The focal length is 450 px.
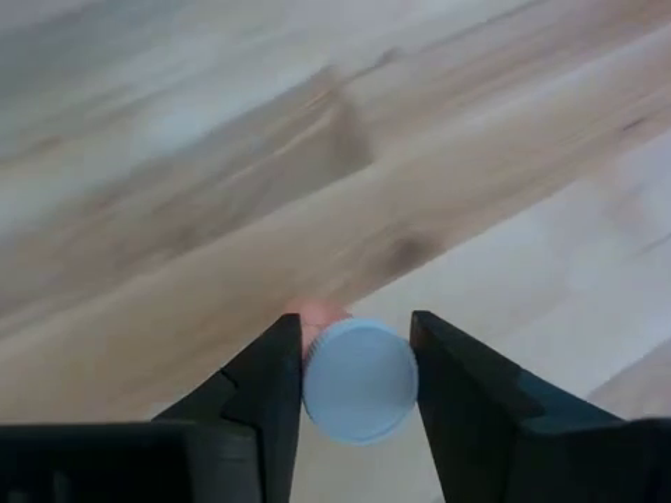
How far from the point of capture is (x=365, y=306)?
172 millimetres

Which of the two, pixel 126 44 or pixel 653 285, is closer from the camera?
pixel 126 44

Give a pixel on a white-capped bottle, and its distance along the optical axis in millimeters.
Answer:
(358, 380), 95 millimeters

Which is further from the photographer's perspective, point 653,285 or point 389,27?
point 653,285

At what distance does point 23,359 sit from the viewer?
0.137 meters

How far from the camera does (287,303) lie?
0.536 feet

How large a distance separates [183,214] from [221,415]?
0.348 ft

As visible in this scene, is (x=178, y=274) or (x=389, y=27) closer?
(x=178, y=274)

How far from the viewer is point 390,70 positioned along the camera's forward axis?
0.577 feet

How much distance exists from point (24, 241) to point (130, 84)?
0.061 m

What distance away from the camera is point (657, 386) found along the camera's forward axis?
0.707 ft

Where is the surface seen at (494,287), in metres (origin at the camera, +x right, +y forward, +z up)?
(0.065, 0.189, -0.015)

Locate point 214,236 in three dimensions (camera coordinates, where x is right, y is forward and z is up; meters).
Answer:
(-0.042, 0.156, 0.005)

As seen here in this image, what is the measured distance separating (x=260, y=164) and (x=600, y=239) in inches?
6.03

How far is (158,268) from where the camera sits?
15.0cm

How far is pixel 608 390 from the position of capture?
20.7 cm

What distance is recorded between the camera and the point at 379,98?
6.87 inches

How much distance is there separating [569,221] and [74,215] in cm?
19.5
